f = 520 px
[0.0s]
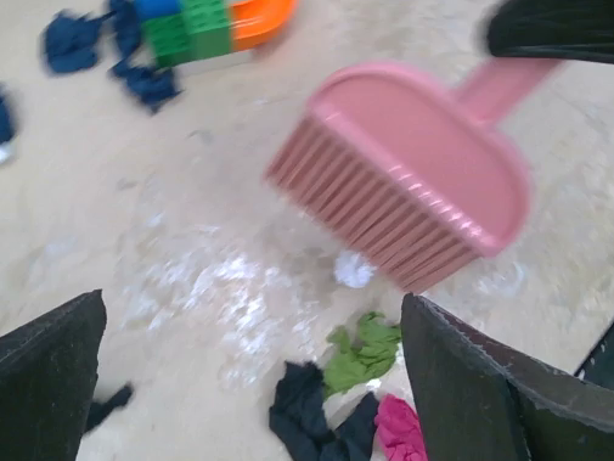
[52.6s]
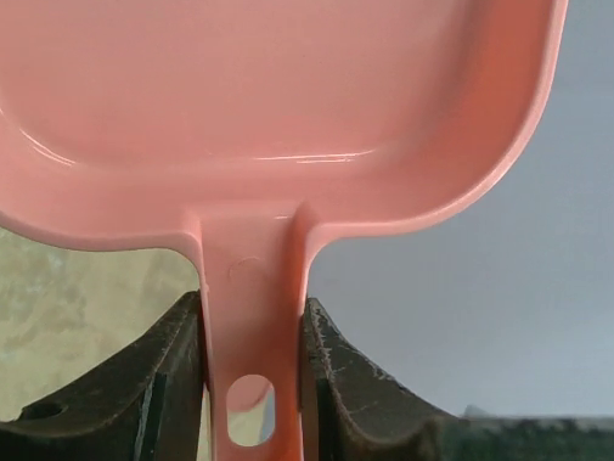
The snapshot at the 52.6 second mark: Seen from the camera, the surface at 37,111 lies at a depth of 0.132 m.
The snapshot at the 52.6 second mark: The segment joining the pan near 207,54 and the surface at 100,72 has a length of 0.028 m.
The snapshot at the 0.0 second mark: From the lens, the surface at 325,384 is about 0.374 m away.
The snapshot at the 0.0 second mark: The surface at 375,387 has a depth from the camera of 0.387 m.
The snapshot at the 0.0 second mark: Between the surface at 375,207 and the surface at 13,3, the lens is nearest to the surface at 375,207.
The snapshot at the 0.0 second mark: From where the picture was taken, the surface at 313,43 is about 0.445 m away.
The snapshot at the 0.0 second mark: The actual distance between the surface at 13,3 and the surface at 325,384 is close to 0.398 m.
